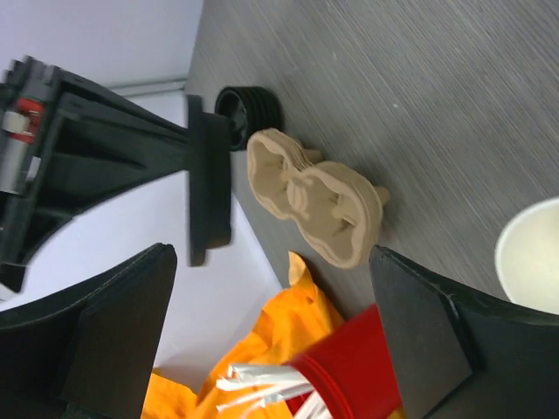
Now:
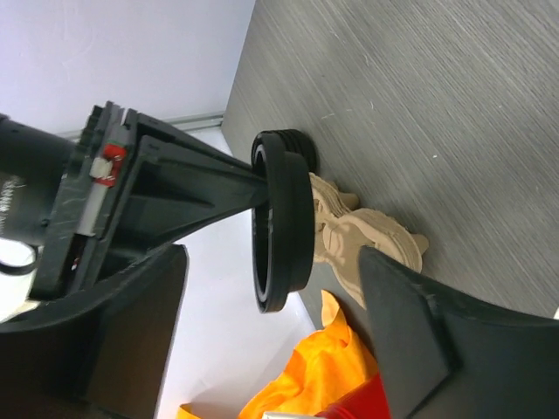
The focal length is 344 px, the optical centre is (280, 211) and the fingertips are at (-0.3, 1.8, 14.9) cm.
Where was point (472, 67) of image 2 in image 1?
[432, 10]
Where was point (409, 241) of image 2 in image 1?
[369, 190]
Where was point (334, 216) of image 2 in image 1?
[297, 171]
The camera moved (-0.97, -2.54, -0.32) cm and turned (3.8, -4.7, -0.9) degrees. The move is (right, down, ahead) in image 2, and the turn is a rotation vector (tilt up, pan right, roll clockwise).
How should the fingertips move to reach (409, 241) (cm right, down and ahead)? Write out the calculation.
Same point in image 1: (369, 190)
Lens distortion: small
Without the rotation = (369, 190) rotated by (-3.8, 4.7, 0.9) degrees = (400, 214)
Parallax in y = 214 - 241 = -27 px
Pixels from centre = 214 - 211 = 3 px
Depth = (focal length * move down - pixels from centre * move ahead) / parallax = (344 * (-2.54) - 3 * (-0.32)) / (-27) = (-873.76 - (-0.96)) / (-27) = -872.8 / (-27) = 32.3 cm
Right of the camera = (x - centre x) * depth / focal length = (409 - 280) * 32.3 / 344 = 12.1 cm
Down from the camera = (y - centre y) * depth / focal length = (241 - 211) * 32.3 / 344 = 2.8 cm
From the fingertips = (right, down, depth) - fingertips = (12.1, 2.8, 32.3) - (-0.3, 1.8, 14.9) = (12.4, 1.0, 17.4) cm
Would the fingertips close on that exact spot? no
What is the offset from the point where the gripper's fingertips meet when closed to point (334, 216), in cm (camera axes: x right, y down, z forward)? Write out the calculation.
Same point in image 1: (297, 171)
Lens distortion: small
Without the rotation = (297, 171) rotated by (-3.8, 4.7, 0.9) degrees = (326, 194)
Parallax in y = 194 - 216 = -22 px
Pixels from centre = 194 - 211 = -17 px
Depth = (focal length * move down - pixels from centre * move ahead) / parallax = (344 * (-2.54) - (-17) * (-0.32)) / (-22) = (-873.76 - 5.44) / (-22) = -879.2 / (-22) = 40.0 cm
Right of the camera = (x - centre x) * depth / focal length = (334 - 280) * 40.0 / 344 = 6.3 cm
Down from the camera = (y - centre y) * depth / focal length = (216 - 211) * 40.0 / 344 = 0.6 cm
From the fingertips = (right, down, depth) - fingertips = (6.3, 0.6, 40.0) - (-0.3, 1.8, 14.9) = (6.6, -1.2, 25.1) cm
Would the fingertips close on that exact spot? no
